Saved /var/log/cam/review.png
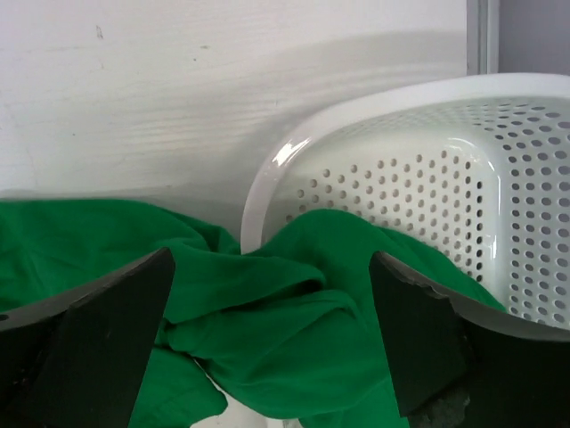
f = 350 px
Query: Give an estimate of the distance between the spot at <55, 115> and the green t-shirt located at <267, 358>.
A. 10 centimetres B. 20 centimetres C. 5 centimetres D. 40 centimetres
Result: B. 20 centimetres
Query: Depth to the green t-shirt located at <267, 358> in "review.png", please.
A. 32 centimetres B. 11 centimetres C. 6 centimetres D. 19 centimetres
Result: D. 19 centimetres
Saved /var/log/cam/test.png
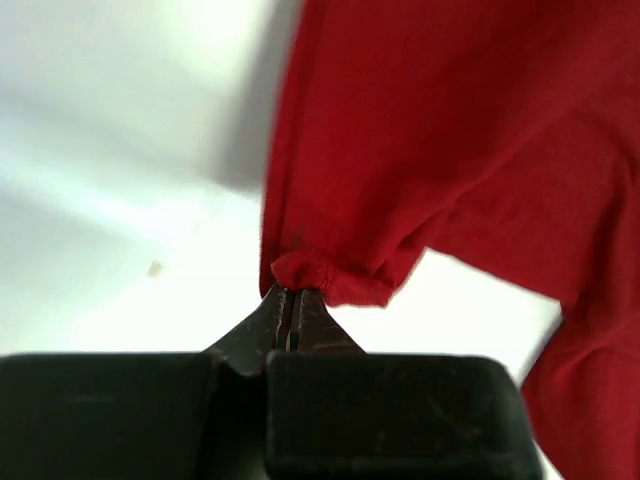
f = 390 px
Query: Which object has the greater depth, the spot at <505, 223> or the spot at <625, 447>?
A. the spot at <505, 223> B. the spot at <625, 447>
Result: B. the spot at <625, 447>
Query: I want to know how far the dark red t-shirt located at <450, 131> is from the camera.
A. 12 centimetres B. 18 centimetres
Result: B. 18 centimetres
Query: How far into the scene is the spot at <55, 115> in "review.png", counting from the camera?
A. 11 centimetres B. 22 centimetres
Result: B. 22 centimetres
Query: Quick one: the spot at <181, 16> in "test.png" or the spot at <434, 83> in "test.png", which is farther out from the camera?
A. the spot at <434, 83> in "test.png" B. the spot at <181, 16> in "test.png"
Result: A. the spot at <434, 83> in "test.png"
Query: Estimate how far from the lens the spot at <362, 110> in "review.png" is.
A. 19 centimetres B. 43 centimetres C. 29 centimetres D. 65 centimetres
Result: A. 19 centimetres
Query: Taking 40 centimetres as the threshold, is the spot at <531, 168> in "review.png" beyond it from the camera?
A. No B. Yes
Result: A. No
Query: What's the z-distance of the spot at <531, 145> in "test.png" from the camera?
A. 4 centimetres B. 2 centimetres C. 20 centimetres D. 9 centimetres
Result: C. 20 centimetres
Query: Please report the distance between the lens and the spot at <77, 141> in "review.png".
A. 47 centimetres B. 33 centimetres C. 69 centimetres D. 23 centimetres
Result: D. 23 centimetres
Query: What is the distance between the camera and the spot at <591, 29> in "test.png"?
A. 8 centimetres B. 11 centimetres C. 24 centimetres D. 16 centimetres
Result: D. 16 centimetres
